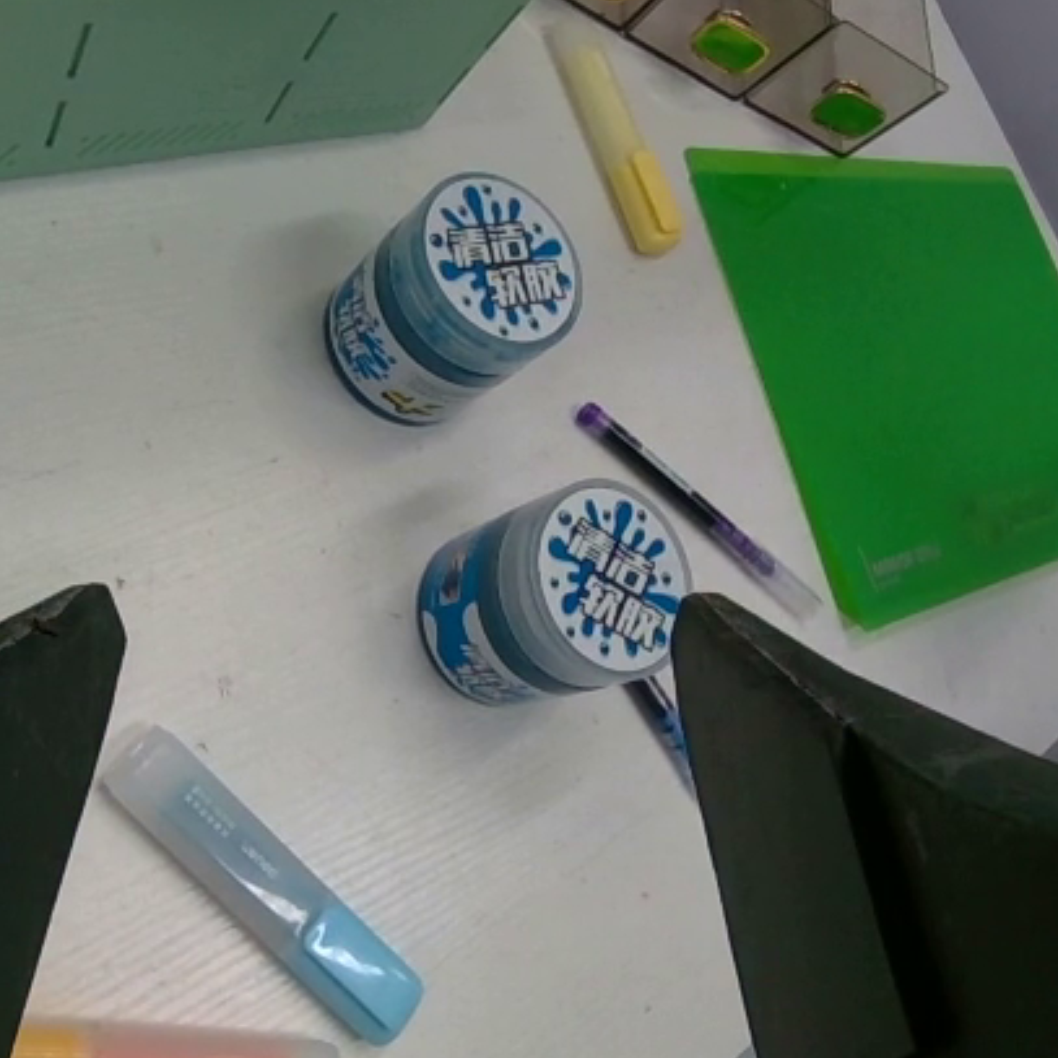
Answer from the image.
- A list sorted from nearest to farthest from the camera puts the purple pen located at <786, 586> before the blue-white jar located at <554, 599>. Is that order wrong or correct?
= wrong
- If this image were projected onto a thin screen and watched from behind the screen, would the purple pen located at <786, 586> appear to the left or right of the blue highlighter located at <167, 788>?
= left
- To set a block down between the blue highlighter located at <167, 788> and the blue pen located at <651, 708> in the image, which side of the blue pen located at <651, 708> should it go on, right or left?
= left
